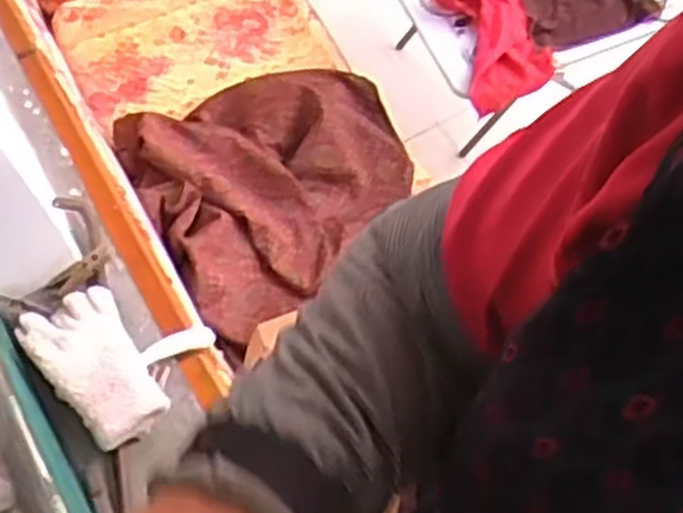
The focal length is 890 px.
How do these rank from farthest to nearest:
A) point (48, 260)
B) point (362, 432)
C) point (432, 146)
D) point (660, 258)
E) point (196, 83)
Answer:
point (432, 146) → point (196, 83) → point (48, 260) → point (362, 432) → point (660, 258)

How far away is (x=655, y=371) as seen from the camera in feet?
0.877

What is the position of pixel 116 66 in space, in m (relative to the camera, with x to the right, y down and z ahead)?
(-0.451, -0.381, 1.780)

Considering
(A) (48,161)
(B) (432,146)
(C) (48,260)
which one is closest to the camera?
(C) (48,260)

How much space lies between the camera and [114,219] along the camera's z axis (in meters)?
1.104

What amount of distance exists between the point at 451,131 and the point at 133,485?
4.735 ft

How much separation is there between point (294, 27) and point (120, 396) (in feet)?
3.893

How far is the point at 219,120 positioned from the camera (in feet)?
5.493

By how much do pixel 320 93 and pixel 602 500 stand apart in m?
1.454

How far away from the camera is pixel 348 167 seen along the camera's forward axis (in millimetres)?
1671

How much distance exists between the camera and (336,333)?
1.329 ft

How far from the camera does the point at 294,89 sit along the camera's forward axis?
1678mm

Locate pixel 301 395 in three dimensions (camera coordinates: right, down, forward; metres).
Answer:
(-0.017, 0.059, 0.380)

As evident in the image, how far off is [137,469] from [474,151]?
56.07 inches

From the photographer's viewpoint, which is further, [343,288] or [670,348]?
[343,288]

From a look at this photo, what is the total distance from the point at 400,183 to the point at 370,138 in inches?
4.06

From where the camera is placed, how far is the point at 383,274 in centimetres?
42.7

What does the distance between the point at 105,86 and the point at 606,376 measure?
1.622 metres

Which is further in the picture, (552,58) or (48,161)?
(552,58)

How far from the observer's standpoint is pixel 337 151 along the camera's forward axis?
65.63 inches

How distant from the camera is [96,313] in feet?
2.933

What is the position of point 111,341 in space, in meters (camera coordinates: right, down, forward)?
(-0.225, 0.082, 0.881)
